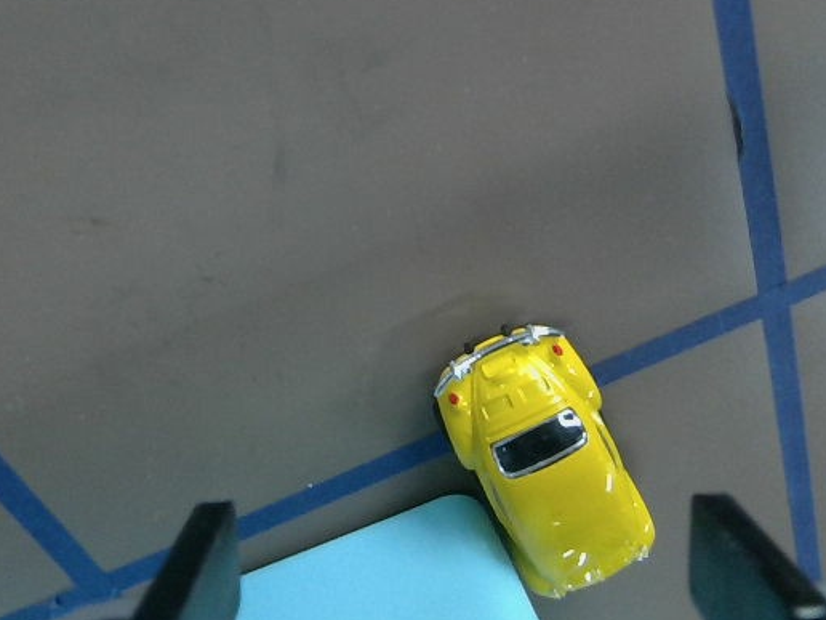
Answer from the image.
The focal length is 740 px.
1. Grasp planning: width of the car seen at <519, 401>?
Maybe 4 cm.
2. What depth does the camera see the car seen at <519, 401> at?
It's 21 cm away.
